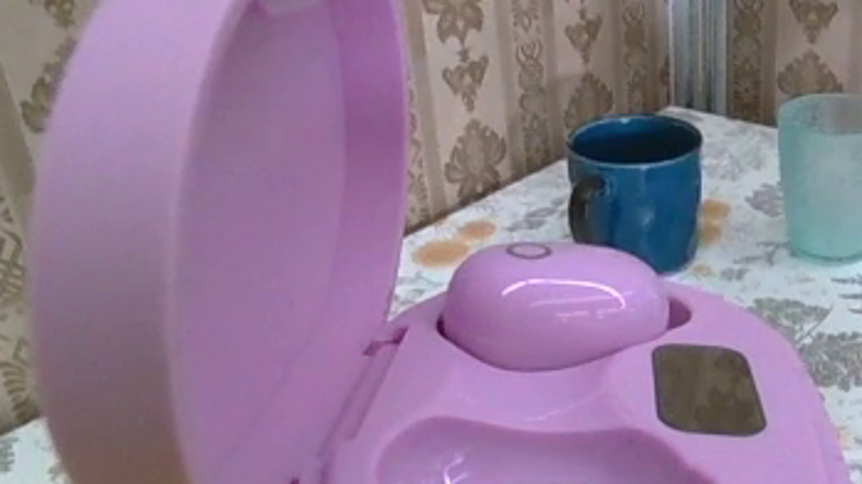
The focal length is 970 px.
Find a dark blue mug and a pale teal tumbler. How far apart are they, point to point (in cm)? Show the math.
Dark blue mug: at (650, 179), depth ≈ 60.0 cm
Pale teal tumbler: at (838, 137), depth ≈ 59.4 cm
Offset in the image plane ≈ 11.8 cm
Depth offset = 60.0 − 59.4 = 0.6 cm
Total distance = √(offset in the image plane² + depth offset²) = √(11.8² + 0.6²) = 11.8 cm
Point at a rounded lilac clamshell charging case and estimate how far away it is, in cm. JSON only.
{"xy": [561, 482], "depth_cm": 7.2}
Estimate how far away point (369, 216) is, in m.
0.100
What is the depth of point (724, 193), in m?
0.755
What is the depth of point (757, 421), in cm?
7.4
